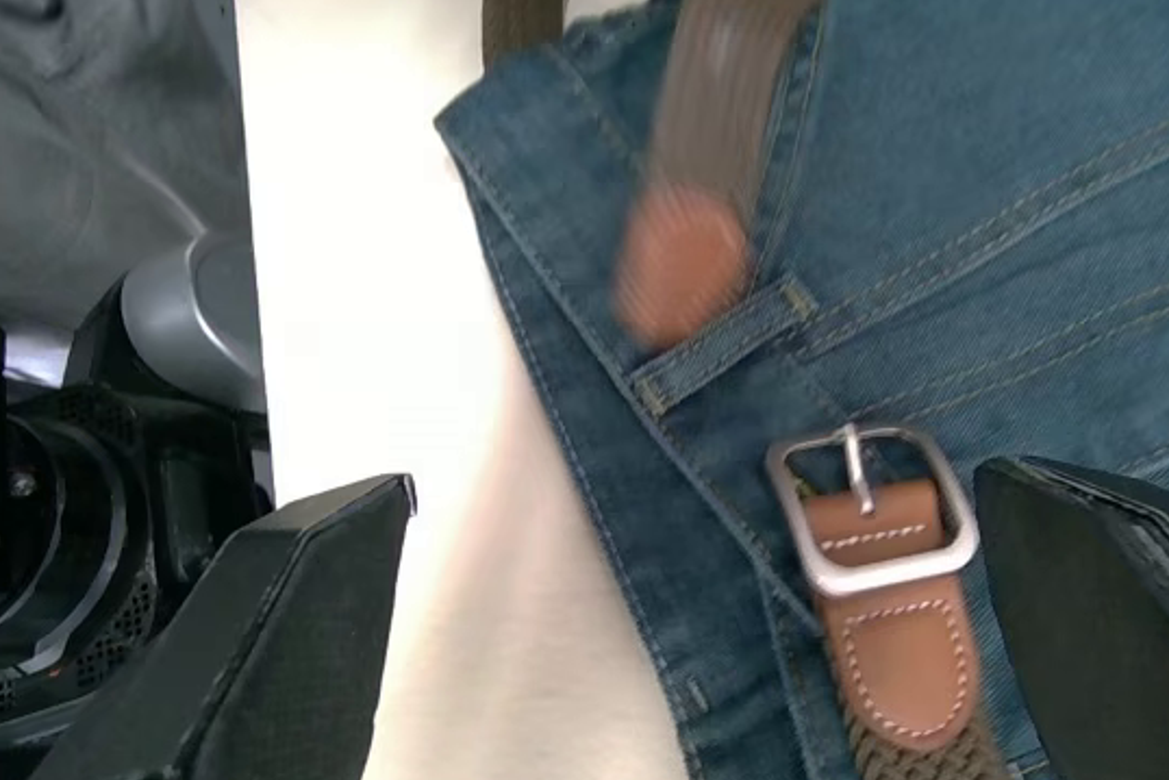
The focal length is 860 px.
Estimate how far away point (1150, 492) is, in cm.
7.7
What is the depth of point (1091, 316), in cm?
21.0
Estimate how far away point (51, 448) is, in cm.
27.6
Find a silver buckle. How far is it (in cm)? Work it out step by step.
Pixel: (833, 579)
Endpoints: (789, 527), (959, 483)
Size in the image = sqrt((959 - 789)**2 + (527 - 483)**2) = 176 px
True size ~ 3.8 cm
Depth = focal length * true size / size in the image = 860 * 3.8 / 176 = 18.6 cm
